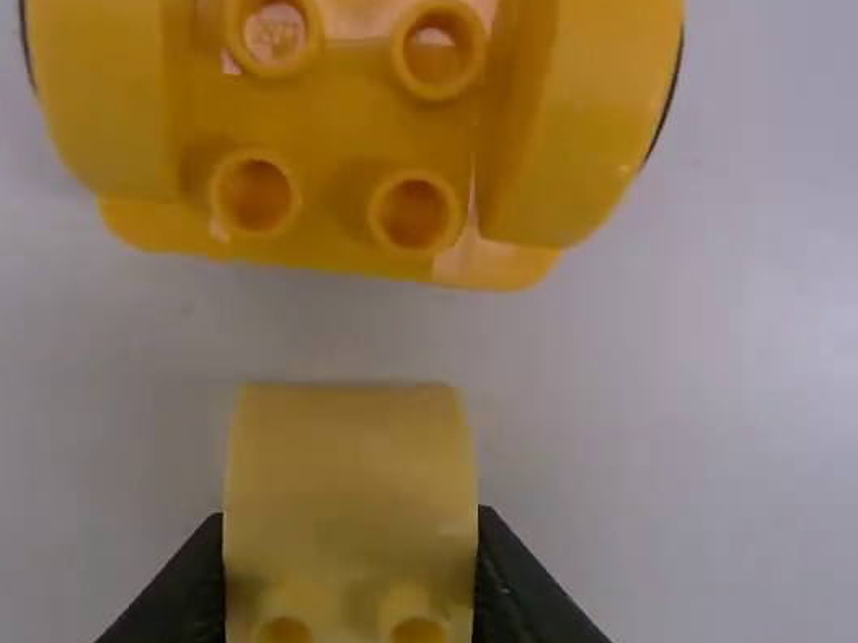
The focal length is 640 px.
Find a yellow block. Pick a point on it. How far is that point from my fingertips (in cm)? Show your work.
Where the fingertips would meet: pixel (354, 545), depth ≈ 9.5 cm
Yellow block: pixel (353, 513), depth ≈ 7.7 cm
Forward = object depth − fingertip depth = 7.7 − 9.5 = -1.8 cm
Right of the fingertips ≈ 0.0 cm
Down from the fingertips ≈ -1.0 cm
Total distance = √(forward² + right² + down²) = √((-1.8)² + 0.0² + (-1.0)²) = 2.1 cm
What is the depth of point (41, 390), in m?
0.095
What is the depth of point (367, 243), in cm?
7.0
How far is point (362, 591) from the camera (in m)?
0.076
